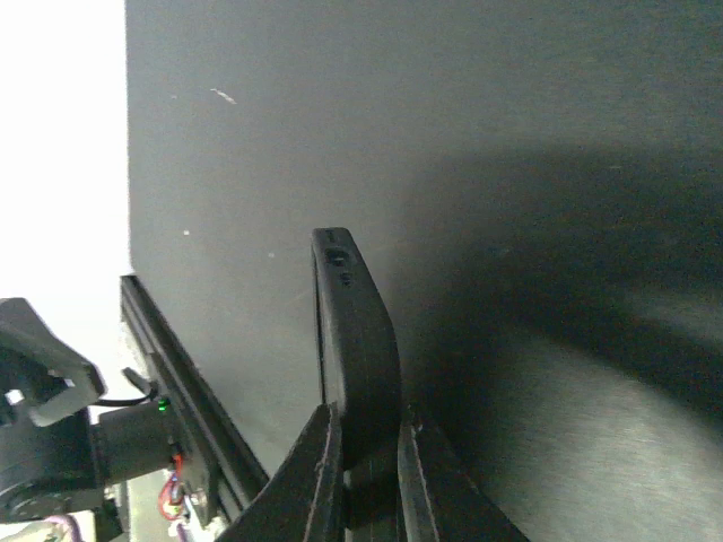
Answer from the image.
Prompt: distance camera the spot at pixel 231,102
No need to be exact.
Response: Around 11 in.

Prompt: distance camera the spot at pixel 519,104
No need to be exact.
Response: Around 5 in.

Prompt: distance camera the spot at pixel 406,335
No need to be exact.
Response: Around 6 in.

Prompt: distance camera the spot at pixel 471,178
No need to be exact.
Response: Around 5 in.

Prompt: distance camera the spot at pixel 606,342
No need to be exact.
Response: Around 4 in.

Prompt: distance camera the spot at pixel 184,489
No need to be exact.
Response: Around 15 in.

